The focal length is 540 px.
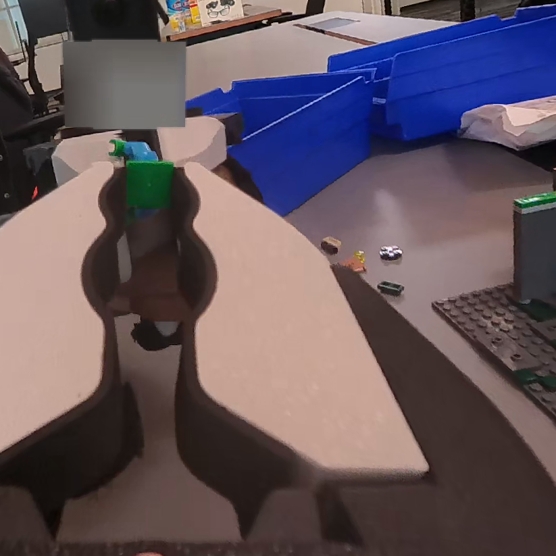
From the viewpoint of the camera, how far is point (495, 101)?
0.674m

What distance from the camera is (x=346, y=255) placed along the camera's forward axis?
1.580 ft

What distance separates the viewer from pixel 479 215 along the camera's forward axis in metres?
0.510

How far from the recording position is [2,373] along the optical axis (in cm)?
7.0

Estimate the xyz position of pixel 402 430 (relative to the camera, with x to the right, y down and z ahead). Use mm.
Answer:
(14, 18, 76)

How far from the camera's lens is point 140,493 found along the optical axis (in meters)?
0.286

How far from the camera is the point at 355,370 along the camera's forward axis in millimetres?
83

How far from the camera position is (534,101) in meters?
0.638

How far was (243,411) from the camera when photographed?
7.3 cm

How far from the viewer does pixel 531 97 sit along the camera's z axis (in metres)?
0.685
